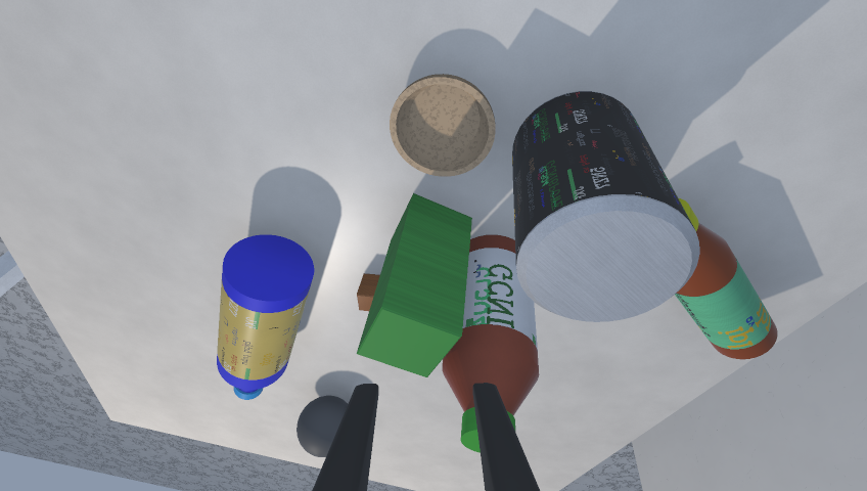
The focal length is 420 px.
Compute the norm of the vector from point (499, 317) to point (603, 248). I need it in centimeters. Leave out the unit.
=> 10
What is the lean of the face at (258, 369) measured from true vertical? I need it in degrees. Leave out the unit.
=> 66
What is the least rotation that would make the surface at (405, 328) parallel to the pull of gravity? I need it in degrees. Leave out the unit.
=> 90
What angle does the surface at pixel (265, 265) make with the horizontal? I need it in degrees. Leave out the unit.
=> 90
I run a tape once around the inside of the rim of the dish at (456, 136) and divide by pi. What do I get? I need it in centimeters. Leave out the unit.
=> 5
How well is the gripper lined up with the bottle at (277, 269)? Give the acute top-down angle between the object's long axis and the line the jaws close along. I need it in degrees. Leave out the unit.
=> 69
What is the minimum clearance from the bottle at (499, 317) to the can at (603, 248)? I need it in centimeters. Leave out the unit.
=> 5
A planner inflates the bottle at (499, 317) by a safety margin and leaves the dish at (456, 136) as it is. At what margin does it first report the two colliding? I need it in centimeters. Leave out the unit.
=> 7
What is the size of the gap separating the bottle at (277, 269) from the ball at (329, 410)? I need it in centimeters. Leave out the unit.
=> 6
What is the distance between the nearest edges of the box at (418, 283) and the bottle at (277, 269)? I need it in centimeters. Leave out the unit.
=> 6
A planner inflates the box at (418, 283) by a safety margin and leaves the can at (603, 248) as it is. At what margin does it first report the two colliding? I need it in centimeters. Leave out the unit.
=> 5
